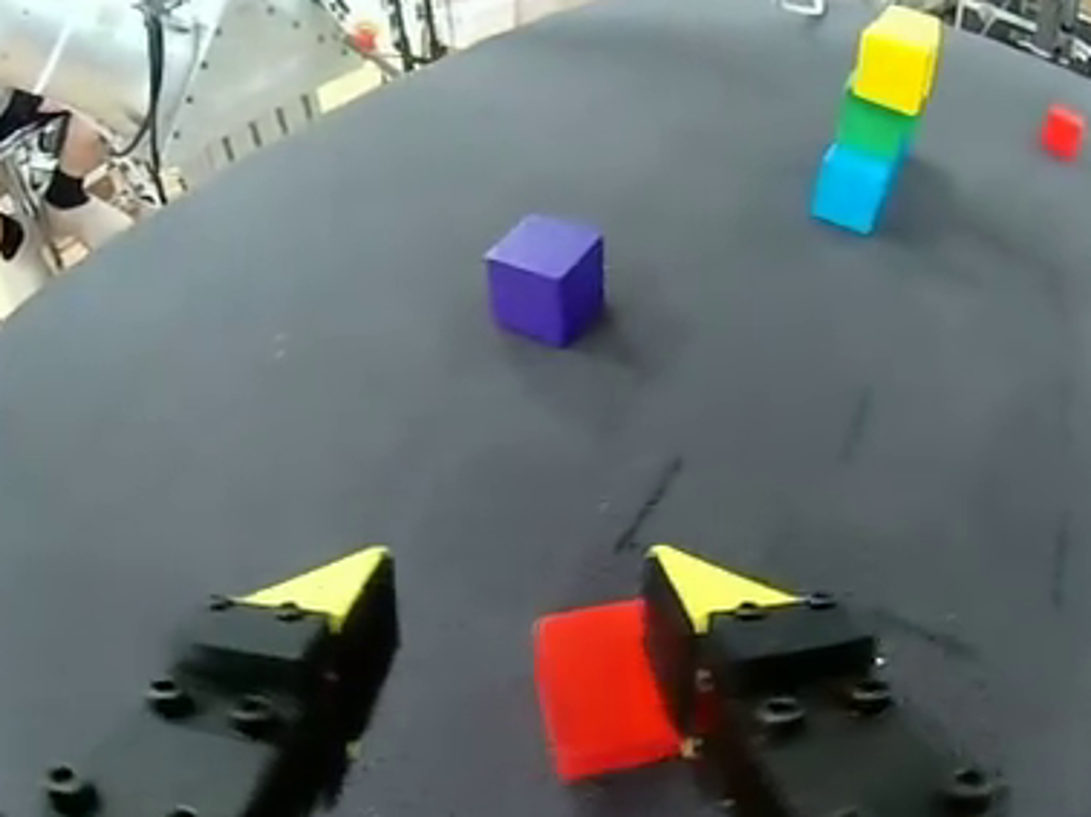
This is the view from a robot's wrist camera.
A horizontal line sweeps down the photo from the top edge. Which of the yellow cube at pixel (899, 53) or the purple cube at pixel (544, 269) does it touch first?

the yellow cube

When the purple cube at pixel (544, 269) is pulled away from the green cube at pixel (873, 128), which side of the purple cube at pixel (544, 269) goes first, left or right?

left

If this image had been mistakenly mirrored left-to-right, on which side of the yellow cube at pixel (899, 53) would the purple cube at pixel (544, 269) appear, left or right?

right

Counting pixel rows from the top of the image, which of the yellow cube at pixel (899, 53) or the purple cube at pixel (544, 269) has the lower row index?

the yellow cube

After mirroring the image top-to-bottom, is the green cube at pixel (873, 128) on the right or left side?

right

